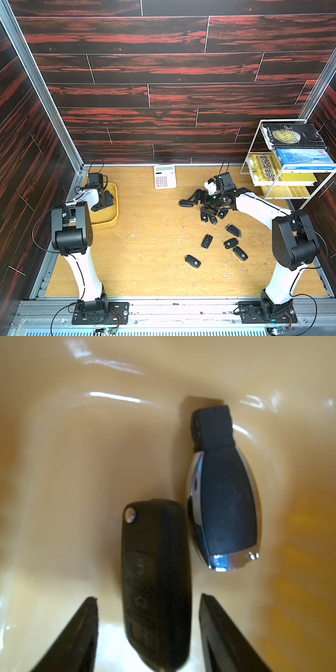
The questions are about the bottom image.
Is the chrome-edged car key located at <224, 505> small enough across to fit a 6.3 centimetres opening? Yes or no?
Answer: Yes.
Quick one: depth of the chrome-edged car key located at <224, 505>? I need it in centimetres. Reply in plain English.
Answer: I'd say 9.9 centimetres.
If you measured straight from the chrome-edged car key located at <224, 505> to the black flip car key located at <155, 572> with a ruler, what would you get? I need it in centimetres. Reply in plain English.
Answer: Looks like 4.4 centimetres.
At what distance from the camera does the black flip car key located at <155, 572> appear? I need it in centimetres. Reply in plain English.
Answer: That's 8.4 centimetres.
